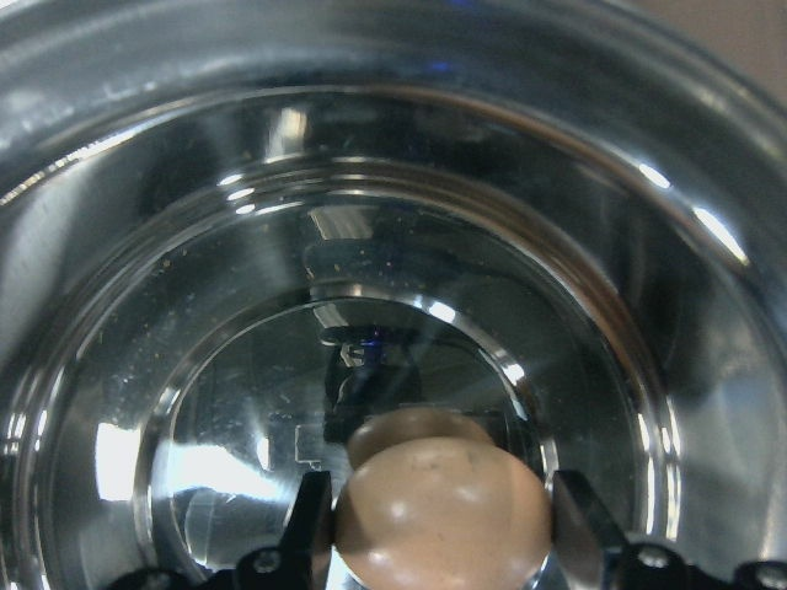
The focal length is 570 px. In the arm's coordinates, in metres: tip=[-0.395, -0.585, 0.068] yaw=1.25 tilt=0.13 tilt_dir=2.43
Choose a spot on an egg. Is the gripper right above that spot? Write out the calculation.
Egg: at (440, 513)
Where the gripper would land: (440, 501)
Offset right in the picture ≈ -0.003 m
Offset up in the picture ≈ 0.007 m (measured in the arm's xy plane; from this camera angle, the point appears below the landing spot)
Picture right, in the arm's axes = (cos(yaw), sin(yaw)) = (cos(1.25), sin(1.25)) = (0.315, 0.949)
Picture up, in the arm's axes = (-sin(yaw), cos(yaw)) = (-0.949, 0.315)
Move = offset right · picture right + offset up · picture up = -0.003 · (0.315, 0.949) + 0.007 · (-0.949, 0.315) = (-0.008, -0.001) m
Goal = tip + move = (-0.395, -0.585) + (-0.008, -0.001) = (-0.403, -0.586) m
Distance to move = √((-0.008)² + (-0.001)²) = 0.008 m
Lined up (within 0.02 m)? 0.008 < 0.02, so yes
